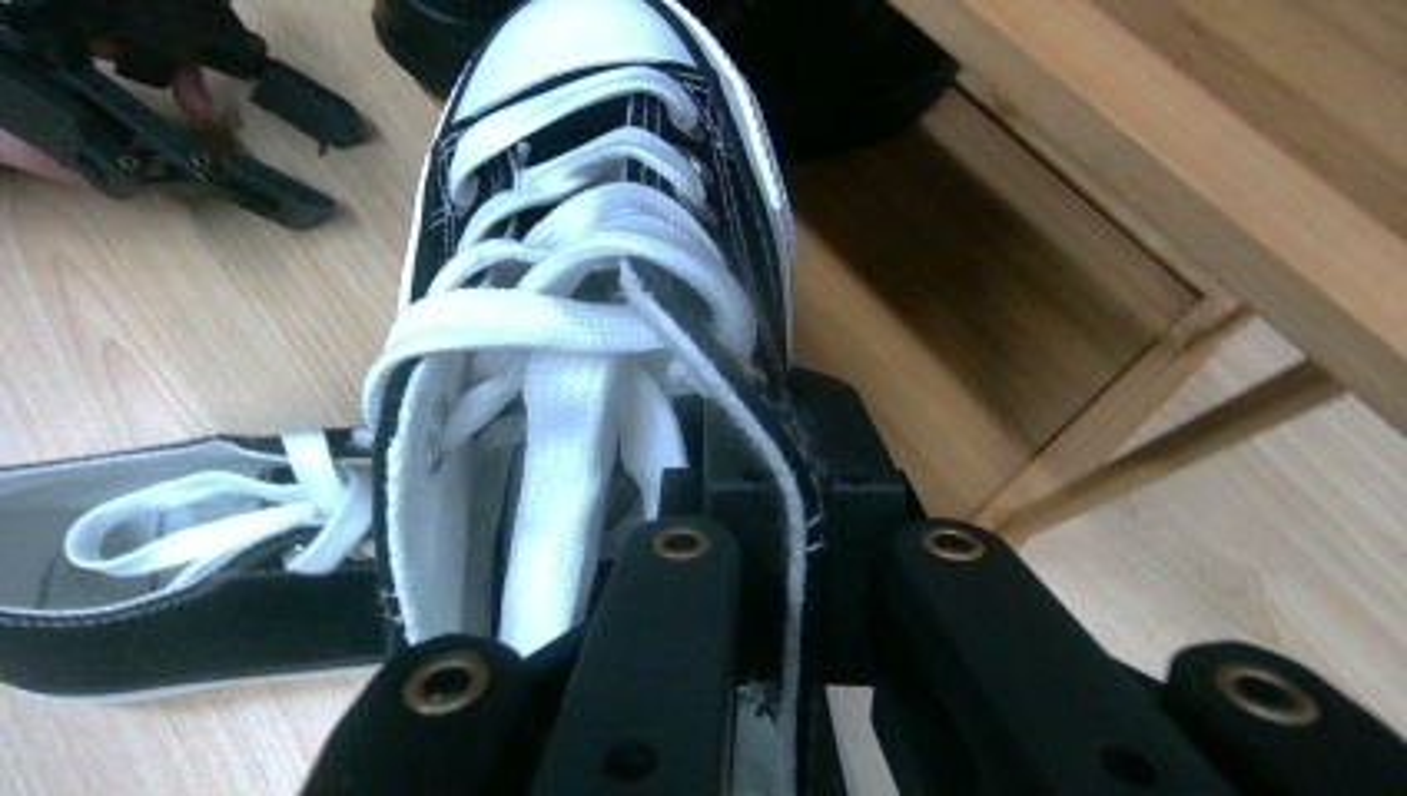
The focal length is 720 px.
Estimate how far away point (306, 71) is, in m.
0.342
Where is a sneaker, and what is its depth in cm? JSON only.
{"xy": [187, 582], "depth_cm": 18.9}
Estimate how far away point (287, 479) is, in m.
0.193
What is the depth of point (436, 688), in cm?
5.9
